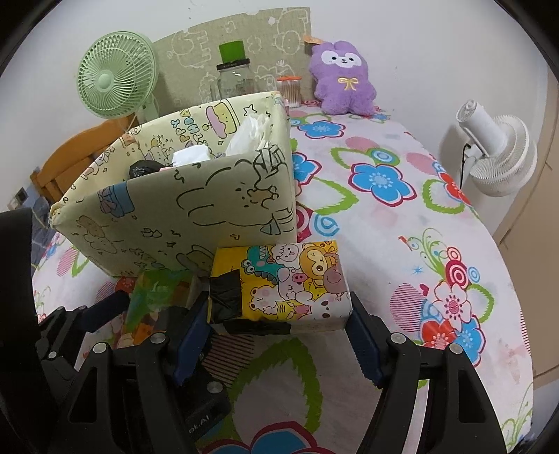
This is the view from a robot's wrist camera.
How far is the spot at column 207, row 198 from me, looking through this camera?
97 mm.
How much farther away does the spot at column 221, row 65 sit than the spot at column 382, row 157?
65 mm.
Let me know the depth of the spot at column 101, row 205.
94 mm.
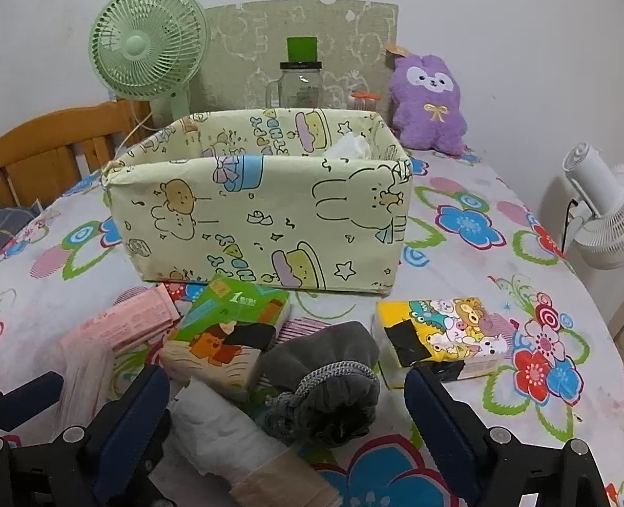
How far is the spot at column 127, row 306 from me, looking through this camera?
194 mm.
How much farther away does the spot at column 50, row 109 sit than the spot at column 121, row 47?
256 mm.
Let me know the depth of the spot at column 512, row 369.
166 mm.
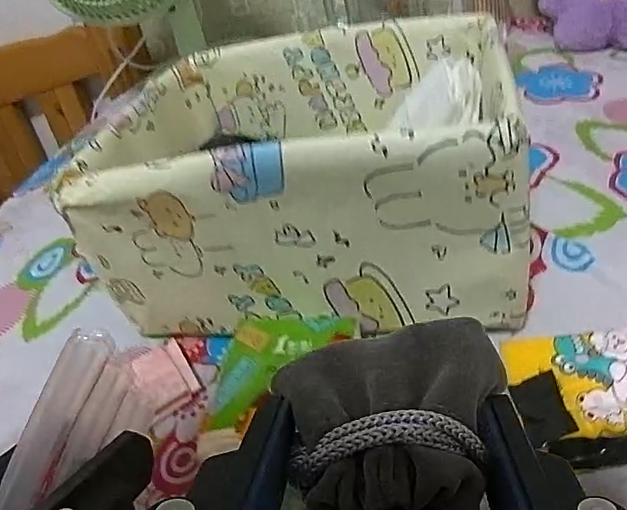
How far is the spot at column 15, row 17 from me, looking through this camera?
737 mm.
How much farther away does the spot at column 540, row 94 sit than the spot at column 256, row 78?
74 mm.
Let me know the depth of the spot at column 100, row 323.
296 mm.
